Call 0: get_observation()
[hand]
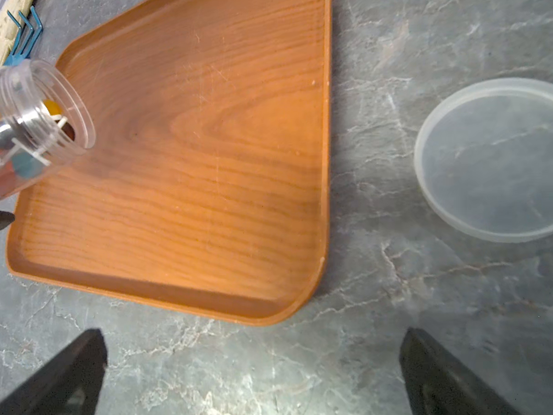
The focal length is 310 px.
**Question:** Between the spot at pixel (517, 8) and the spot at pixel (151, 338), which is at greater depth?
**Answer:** the spot at pixel (151, 338)

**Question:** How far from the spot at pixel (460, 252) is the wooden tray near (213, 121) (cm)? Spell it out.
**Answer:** fifteen centimetres

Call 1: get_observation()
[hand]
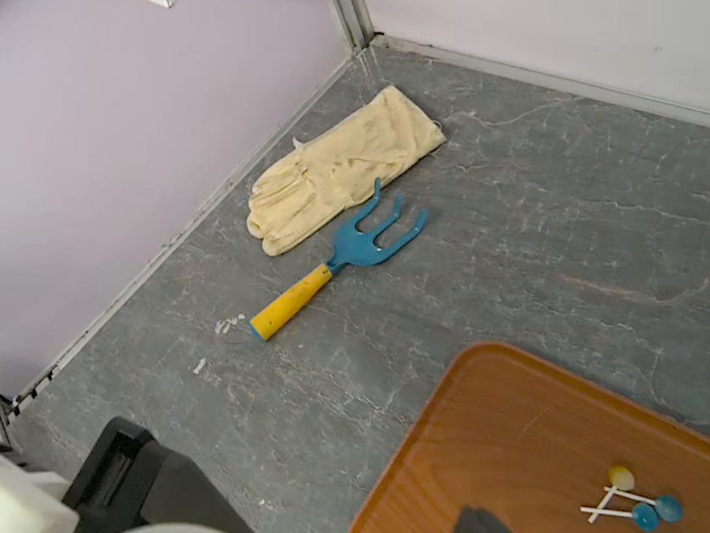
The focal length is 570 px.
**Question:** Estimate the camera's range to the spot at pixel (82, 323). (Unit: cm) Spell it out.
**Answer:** seventy-two centimetres

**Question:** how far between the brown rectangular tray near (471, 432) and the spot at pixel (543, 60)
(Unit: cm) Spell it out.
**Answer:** forty-one centimetres

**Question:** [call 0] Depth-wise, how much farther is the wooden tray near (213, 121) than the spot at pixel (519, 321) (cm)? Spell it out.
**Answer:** eight centimetres

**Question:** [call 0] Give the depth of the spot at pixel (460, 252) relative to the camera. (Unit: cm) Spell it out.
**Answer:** thirteen centimetres

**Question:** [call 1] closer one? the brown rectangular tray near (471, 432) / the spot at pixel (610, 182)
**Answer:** the brown rectangular tray near (471, 432)

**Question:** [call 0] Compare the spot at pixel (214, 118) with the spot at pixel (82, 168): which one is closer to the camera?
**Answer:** the spot at pixel (214, 118)

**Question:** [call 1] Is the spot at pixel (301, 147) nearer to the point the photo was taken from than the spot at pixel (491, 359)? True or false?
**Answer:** false

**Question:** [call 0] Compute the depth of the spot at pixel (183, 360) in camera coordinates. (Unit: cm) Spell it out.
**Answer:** seventeen centimetres

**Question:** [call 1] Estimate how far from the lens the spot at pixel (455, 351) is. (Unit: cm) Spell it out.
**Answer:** fifty-five centimetres

